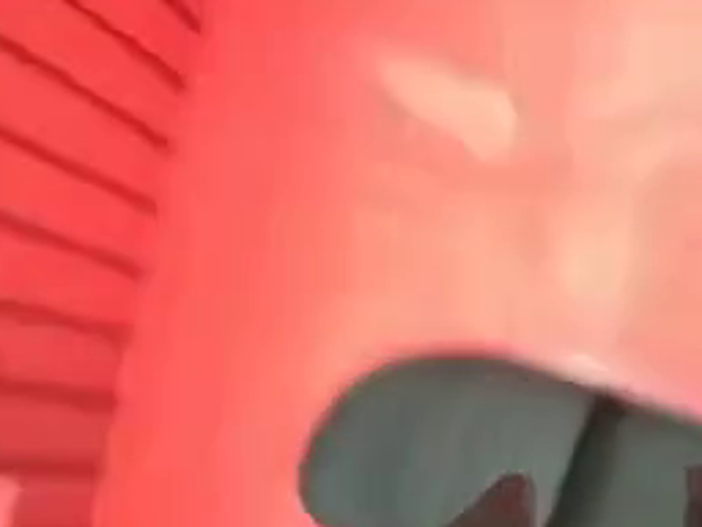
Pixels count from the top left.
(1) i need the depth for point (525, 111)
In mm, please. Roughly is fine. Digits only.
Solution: 415
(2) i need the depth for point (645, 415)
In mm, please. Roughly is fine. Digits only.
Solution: 334
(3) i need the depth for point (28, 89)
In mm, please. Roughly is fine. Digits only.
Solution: 380
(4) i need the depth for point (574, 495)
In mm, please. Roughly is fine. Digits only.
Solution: 324
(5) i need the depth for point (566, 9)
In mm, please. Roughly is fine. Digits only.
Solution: 418
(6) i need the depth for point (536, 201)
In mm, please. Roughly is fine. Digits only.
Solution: 405
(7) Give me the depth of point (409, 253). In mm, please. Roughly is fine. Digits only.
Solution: 424
